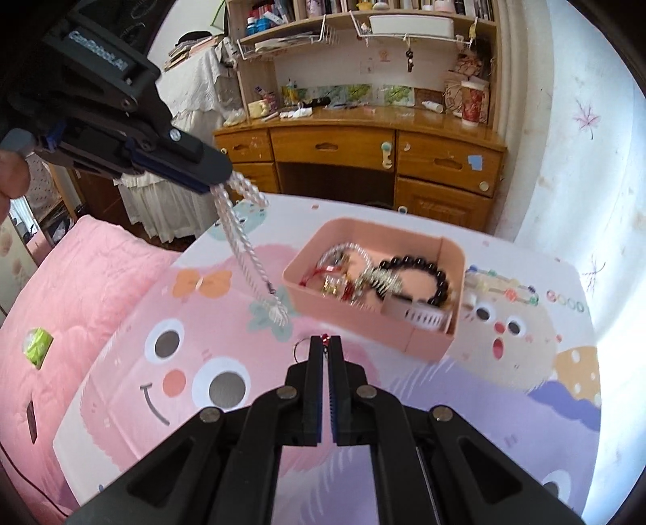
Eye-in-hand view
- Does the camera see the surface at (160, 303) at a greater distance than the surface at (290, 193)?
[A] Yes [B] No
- [B] No
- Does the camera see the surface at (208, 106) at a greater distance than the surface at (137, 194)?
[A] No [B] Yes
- [A] No
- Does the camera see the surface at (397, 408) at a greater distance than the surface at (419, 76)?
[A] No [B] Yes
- [A] No
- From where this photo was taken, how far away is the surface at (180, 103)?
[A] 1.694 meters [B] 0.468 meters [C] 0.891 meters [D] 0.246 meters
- [C] 0.891 meters
